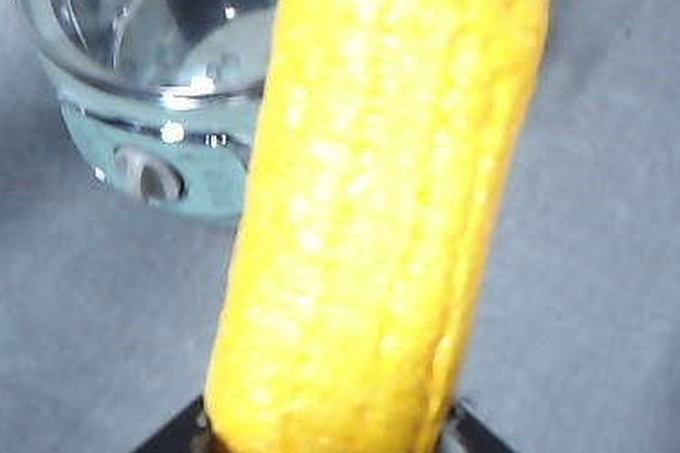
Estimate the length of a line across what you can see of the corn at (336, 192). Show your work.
Physical size ≈ 3.4 cm
Edge pixels: (250, 176), (493, 223)
Size in the image = √((493 − 250)² + (223 − 176)²) = 248 px
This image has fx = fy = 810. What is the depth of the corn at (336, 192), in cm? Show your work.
Distance from the camera = focal length × physical size / size in the image = 810 × 3.4 / 248 = 11.1 cm
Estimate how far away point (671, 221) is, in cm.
47.2
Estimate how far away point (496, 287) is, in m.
0.47
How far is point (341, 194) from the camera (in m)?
0.11
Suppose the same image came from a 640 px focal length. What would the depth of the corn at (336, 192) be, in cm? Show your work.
Distance from the camera = focal length × physical size / size in the image = 640 × 3.4 / 248 = 8.8 cm
